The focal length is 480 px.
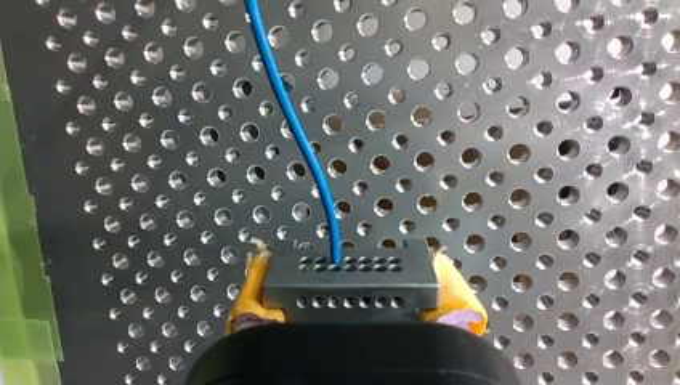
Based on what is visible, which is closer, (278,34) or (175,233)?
(278,34)

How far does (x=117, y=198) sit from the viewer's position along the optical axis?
24.6cm

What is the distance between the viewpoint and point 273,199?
233 mm

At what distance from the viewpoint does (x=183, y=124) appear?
23.1cm

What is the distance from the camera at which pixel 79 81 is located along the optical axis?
0.23 m

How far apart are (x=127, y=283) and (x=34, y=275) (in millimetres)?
55

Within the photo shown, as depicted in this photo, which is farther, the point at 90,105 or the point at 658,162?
the point at 90,105

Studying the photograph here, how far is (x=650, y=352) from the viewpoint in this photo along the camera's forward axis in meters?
0.23

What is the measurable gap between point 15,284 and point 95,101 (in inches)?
4.63

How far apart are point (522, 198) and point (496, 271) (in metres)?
0.04

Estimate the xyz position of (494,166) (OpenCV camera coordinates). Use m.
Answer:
(0.068, -0.018, 0.214)

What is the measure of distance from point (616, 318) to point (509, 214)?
7.1cm

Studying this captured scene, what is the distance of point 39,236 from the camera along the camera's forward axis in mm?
258

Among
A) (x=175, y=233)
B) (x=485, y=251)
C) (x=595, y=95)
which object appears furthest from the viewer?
(x=175, y=233)

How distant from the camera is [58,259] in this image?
26.0 centimetres

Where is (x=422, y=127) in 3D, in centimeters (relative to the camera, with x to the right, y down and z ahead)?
(3.6, -3.5, 21.5)

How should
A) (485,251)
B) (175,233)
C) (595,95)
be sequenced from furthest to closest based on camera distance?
(175,233) > (485,251) > (595,95)

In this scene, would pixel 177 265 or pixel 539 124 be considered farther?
pixel 177 265

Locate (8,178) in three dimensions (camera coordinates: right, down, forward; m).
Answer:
(-0.174, -0.014, 0.252)

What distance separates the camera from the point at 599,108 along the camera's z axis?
0.666ft

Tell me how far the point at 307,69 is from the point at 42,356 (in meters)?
0.22

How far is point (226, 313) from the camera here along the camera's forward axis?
253mm

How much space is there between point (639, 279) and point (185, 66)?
0.747ft
